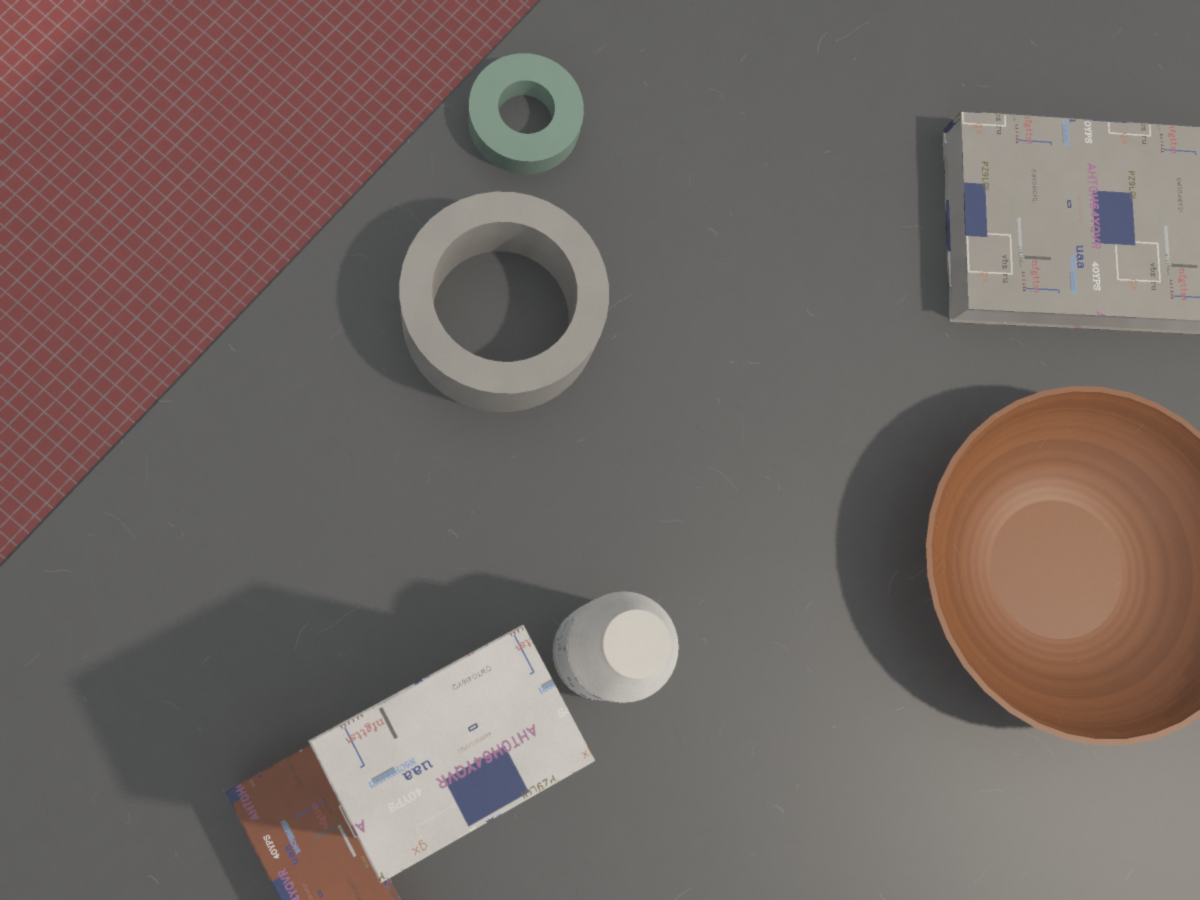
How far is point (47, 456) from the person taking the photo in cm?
152.2

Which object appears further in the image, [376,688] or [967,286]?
[967,286]

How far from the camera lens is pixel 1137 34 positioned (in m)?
0.81

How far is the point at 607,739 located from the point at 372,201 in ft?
1.06

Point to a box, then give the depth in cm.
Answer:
(451, 752), 51.8 cm

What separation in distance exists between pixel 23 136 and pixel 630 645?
1.32 m

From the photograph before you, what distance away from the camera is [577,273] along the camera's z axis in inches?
27.06

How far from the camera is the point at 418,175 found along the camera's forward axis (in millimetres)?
736

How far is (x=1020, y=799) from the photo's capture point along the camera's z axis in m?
0.72

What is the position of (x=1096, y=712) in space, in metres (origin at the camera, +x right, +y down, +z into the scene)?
(0.267, 0.141, 0.701)

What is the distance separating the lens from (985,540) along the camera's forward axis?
73.5 cm

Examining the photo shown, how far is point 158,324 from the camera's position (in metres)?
1.56

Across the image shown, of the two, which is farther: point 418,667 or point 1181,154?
point 1181,154

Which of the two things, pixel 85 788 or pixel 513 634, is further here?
pixel 85 788

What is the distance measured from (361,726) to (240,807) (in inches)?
5.97

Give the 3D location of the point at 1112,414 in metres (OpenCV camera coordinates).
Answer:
(0.283, -0.020, 0.722)

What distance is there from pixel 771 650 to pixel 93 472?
1.226 ft

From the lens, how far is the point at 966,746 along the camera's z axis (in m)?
0.72
